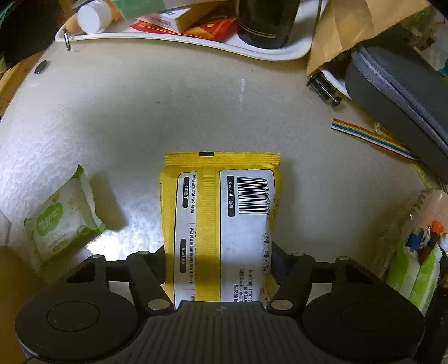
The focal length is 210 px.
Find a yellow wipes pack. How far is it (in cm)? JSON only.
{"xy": [220, 200], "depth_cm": 11.5}
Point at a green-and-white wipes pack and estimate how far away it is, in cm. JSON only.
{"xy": [67, 217], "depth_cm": 14.3}
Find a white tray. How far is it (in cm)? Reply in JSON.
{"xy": [297, 46], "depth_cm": 18.5}
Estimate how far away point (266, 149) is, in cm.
17.5
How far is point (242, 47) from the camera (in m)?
0.193
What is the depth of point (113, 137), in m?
0.178
